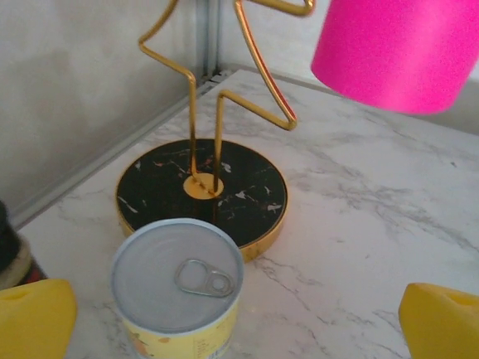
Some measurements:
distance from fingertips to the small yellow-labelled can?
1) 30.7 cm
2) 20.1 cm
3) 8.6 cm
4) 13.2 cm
3)
